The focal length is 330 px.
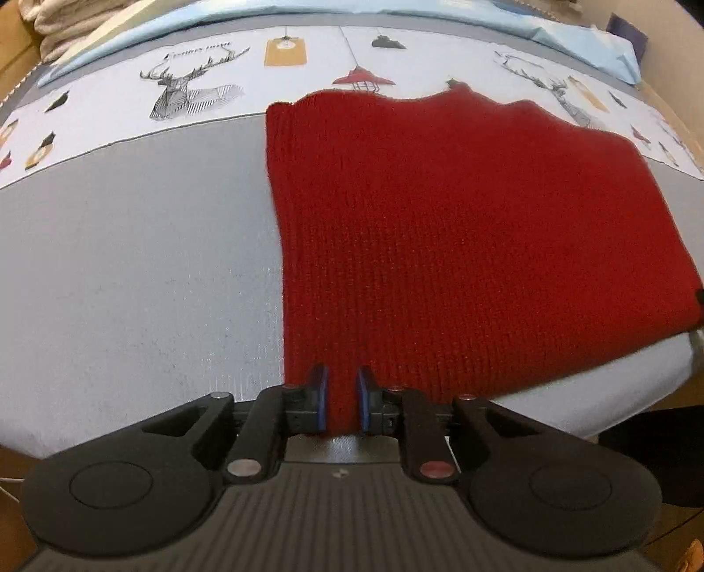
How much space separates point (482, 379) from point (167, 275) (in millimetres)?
230

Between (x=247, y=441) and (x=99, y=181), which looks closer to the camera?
(x=247, y=441)

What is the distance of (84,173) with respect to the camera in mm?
274

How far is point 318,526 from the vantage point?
0.045 meters

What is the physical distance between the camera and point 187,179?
0.880 ft

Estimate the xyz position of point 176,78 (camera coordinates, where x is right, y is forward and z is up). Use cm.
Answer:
(-24.5, 35.9, 31.6)

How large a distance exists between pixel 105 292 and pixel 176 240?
0.248 ft

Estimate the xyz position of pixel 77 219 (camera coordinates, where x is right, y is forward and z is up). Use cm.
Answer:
(-27.1, 24.6, 7.5)

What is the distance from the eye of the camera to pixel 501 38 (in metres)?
0.524

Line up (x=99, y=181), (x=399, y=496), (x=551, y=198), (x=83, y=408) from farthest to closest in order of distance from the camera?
(x=99, y=181)
(x=551, y=198)
(x=83, y=408)
(x=399, y=496)

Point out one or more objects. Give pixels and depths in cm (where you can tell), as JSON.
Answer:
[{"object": "light blue cloth", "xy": [572, 39]}, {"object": "grey table cover", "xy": [131, 263], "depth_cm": 22.8}, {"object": "red knitted garment", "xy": [462, 229], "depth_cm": 20.8}]

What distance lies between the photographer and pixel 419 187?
0.221m

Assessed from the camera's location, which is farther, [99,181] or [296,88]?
[296,88]

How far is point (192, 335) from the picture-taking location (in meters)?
0.206

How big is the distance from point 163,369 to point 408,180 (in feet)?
0.706

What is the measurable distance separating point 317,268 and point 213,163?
17.3 cm

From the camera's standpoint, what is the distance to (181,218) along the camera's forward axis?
248 mm

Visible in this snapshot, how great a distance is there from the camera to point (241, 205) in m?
0.256
